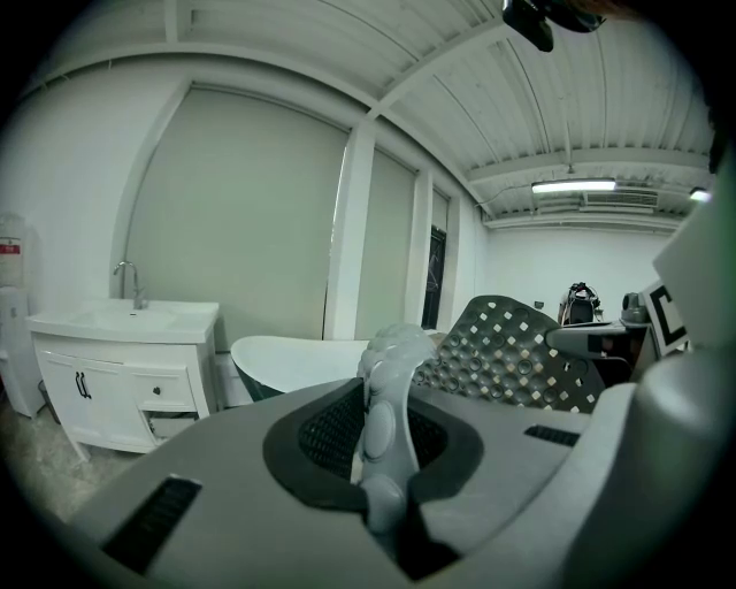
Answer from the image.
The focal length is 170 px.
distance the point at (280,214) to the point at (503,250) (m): 3.98
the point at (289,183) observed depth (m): 1.23
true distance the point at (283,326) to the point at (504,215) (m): 4.61
